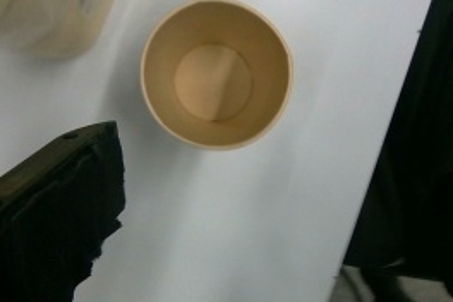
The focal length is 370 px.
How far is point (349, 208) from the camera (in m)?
0.282
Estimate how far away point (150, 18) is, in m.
0.249
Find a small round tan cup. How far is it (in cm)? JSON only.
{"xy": [217, 59], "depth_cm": 25.6}
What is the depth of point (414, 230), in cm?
31.3
